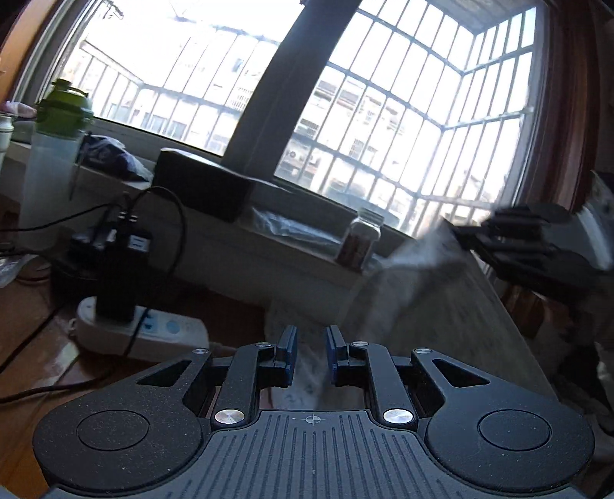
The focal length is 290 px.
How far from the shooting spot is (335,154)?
669mm

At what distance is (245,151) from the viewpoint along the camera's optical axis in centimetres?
46.3

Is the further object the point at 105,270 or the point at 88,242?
the point at 88,242

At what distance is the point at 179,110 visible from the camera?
1.923 ft

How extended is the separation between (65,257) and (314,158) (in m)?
0.560

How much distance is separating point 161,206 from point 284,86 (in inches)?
11.92

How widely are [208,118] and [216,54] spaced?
7.28 inches

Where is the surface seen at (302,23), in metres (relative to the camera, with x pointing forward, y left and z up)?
(0.417, 0.020, 0.456)

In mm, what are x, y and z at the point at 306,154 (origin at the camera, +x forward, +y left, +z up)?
(642, 13, 247)

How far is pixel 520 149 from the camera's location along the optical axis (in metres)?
0.584

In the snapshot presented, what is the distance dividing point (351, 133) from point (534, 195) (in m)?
0.520

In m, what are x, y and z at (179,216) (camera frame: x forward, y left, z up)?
(0.334, 0.167, 0.055)

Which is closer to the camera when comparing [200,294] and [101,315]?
[101,315]

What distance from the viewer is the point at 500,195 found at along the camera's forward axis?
0.622m

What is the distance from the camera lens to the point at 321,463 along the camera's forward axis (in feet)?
0.149

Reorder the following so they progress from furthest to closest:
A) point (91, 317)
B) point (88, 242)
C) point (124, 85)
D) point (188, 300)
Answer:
point (124, 85), point (188, 300), point (88, 242), point (91, 317)

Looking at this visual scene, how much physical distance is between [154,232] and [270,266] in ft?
0.568

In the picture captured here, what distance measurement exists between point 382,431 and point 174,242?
1.259 ft

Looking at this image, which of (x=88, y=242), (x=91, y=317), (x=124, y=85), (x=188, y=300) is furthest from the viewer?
(x=124, y=85)

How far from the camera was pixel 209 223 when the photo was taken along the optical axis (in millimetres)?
345

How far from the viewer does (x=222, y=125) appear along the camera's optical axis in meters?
0.603

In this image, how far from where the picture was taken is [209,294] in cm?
38.7

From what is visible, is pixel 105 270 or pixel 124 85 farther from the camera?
pixel 124 85
